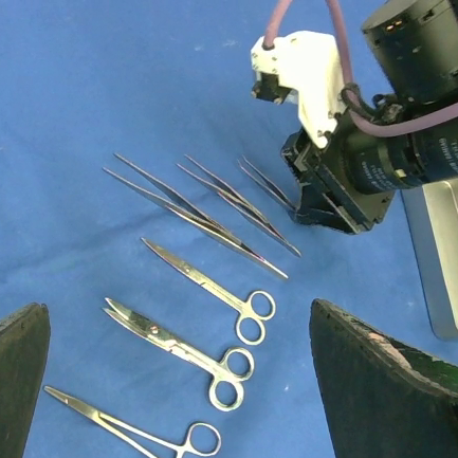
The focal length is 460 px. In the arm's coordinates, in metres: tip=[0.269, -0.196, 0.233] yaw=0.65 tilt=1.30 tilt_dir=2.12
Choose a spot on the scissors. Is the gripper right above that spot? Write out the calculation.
Scissors: pixel (103, 420)
Going straight down, the gripper lands at: (85, 388)
Offset right in the picture ≈ 0.014 m
Offset up in the picture ≈ -0.022 m
Picture right, in the arm's axes = (cos(yaw), sin(yaw)) = (cos(0.65), sin(0.65)) = (0.796, 0.605)
Picture up, in the arm's axes = (-sin(yaw), cos(yaw)) = (-0.605, 0.796)
Move = offset right × picture right + offset up × picture up = 0.014 × (0.796, 0.605) + (-0.022) × (-0.605, 0.796) = (0.024, -0.009) m
Goal = tip + move = (0.269, -0.196) + (0.024, -0.009) = (0.293, -0.205) m
Length of the move = √(0.024² + (-0.009)²) = 0.026 m
Lined up (within 0.02 m)? 0.026 ≥ 0.02, so no
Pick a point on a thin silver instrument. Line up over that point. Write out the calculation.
Thin silver instrument: pixel (243, 307)
Going straight down, the gripper lands at: (85, 388)
Offset right in the picture ≈ 0.133 m
Offset up in the picture ≈ 0.072 m
Picture right, in the arm's axes = (cos(yaw), sin(yaw)) = (cos(0.65), sin(0.65)) = (0.796, 0.605)
Picture up, in the arm's axes = (-sin(yaw), cos(yaw)) = (-0.605, 0.796)
Move = offset right × picture right + offset up × picture up = 0.133 × (0.796, 0.605) + 0.072 × (-0.605, 0.796) = (0.062, 0.138) m
Goal = tip + move = (0.269, -0.196) + (0.062, 0.138) = (0.331, -0.058) m
Length of the move = √(0.062² + 0.138²) = 0.151 m
Already lined up (within 0.02 m)? 0.151 ≥ 0.02, so no
